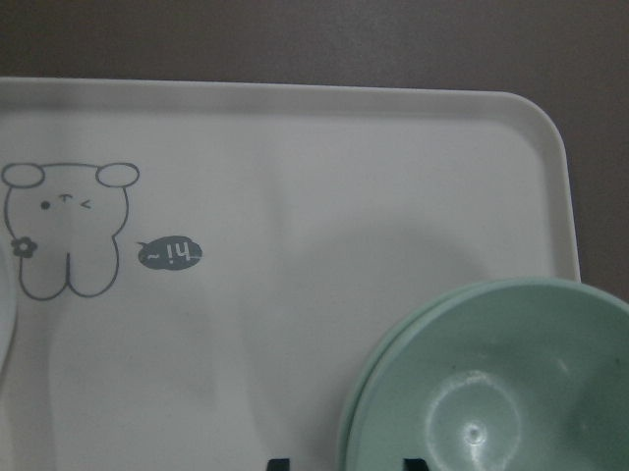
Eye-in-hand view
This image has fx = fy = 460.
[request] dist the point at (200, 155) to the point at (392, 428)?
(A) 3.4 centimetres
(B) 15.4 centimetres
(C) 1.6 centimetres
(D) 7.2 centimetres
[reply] B
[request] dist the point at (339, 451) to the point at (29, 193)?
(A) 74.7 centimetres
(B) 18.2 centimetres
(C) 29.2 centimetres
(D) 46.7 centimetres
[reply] B
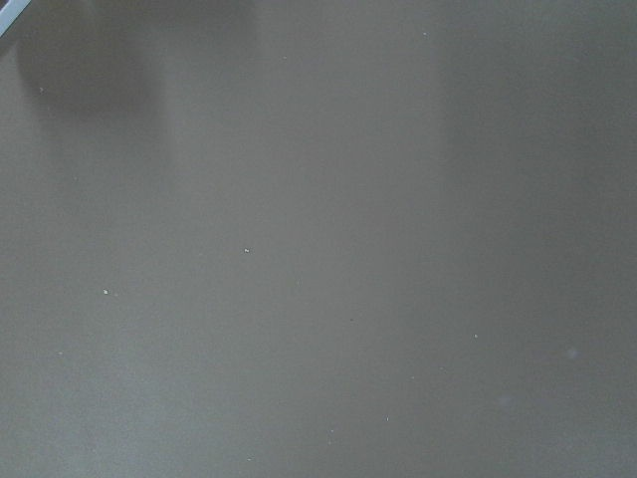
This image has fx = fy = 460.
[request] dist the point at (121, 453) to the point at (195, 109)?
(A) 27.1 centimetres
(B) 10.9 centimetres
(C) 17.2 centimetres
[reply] A
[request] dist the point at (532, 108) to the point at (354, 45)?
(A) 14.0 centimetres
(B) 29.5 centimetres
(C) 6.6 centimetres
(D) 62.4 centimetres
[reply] A
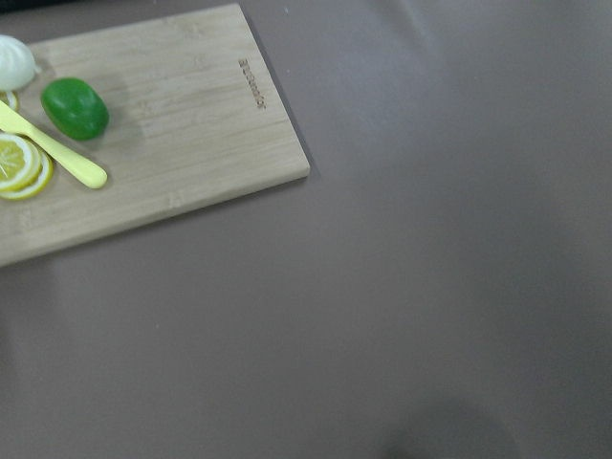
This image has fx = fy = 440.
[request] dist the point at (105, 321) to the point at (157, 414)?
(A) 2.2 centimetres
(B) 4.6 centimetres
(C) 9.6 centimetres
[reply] C
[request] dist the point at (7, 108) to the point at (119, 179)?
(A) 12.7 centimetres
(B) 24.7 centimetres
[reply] A
